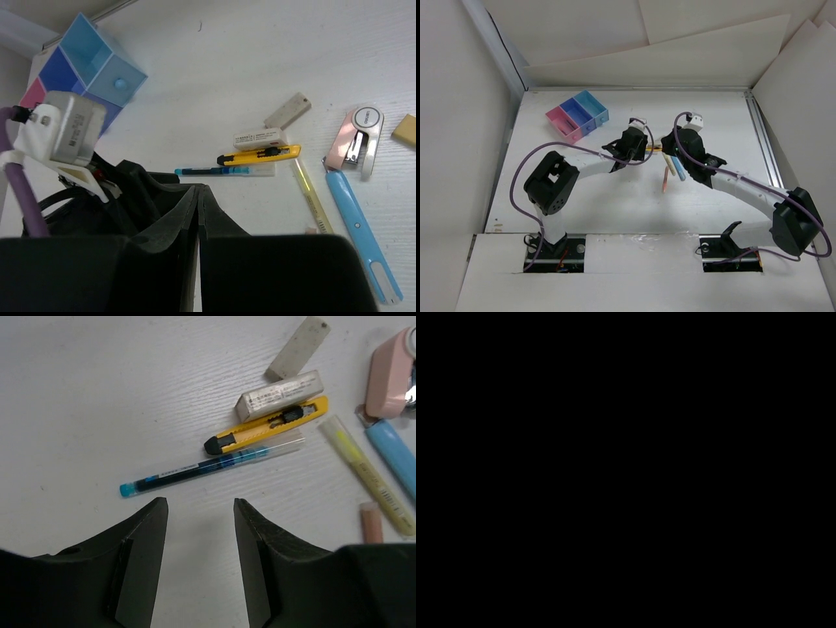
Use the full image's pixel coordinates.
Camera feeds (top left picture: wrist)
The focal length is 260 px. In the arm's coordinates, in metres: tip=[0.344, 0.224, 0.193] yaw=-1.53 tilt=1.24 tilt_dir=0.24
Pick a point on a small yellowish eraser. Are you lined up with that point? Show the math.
Small yellowish eraser: pixel (406, 128)
Where the gripper would land if lowered straight down: (280, 213)
Offset right in the picture ≈ 0.129 m
Offset up in the picture ≈ 0.069 m
Picture right, in the arm's axes = (cos(yaw), sin(yaw)) = (cos(-1.53), sin(-1.53)) = (0.041, -0.999)
Picture up, in the arm's axes = (-sin(yaw), cos(yaw)) = (0.999, 0.041)
Move = offset right · picture right + offset up · picture up = 0.129 · (0.041, -0.999) + 0.069 · (0.999, 0.041) = (0.074, -0.126) m
Goal = tip + move = (0.344, 0.224) + (0.074, -0.126) = (0.418, 0.098) m
Length of the move = √(0.074² + (-0.126)²) = 0.146 m
Lined up (within 0.02 m)? 0.146 ≥ 0.02, so no
